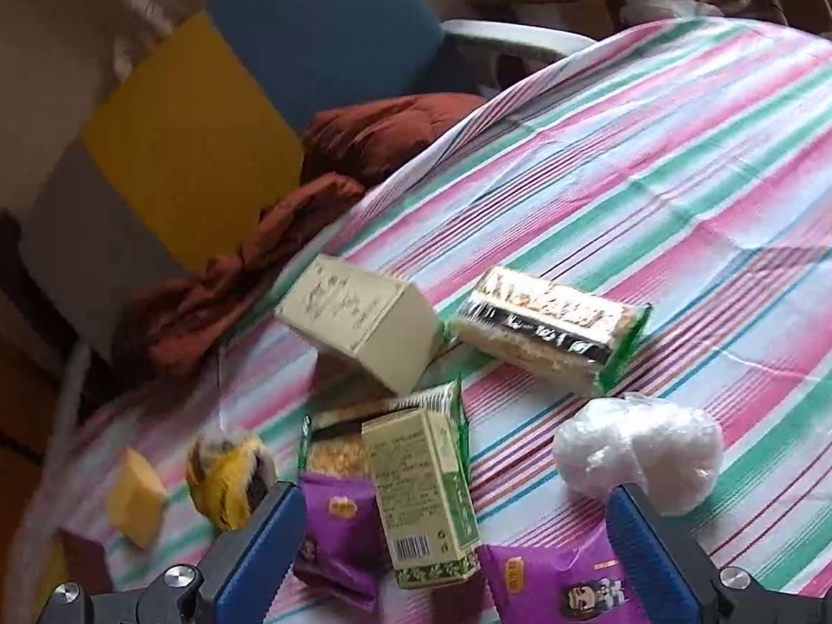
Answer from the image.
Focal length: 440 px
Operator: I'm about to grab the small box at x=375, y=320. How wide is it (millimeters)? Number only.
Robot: 52
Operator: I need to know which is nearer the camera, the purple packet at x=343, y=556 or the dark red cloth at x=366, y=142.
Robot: purple packet
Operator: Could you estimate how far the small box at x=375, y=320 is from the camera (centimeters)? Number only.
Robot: 23
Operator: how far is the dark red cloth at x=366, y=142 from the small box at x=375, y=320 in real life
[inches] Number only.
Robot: 16
